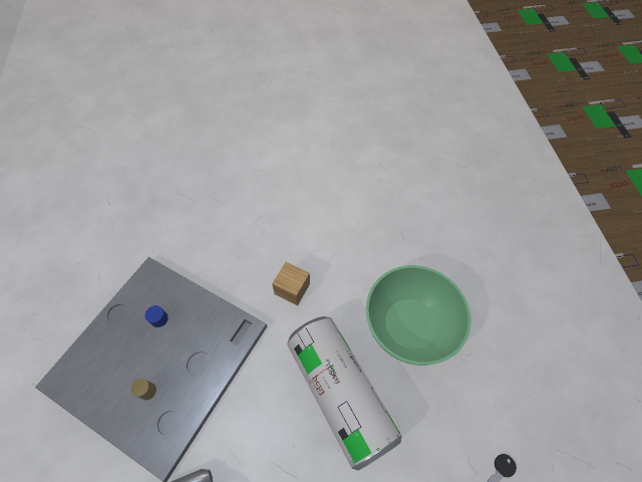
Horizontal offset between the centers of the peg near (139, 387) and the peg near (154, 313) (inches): 2.9
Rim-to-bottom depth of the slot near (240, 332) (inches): 0.3
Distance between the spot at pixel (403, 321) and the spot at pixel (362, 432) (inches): 5.4
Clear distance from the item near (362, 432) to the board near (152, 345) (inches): 1.4
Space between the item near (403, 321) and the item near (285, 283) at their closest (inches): 2.7
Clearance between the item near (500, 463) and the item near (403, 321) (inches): 3.9
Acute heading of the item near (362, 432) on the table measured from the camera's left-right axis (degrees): 61
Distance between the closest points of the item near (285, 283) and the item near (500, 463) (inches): 9.7
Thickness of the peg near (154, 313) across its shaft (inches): 0.7
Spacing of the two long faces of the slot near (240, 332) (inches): 0.4
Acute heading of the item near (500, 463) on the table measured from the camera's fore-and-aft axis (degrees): 39
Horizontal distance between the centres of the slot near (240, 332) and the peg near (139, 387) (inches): 4.2
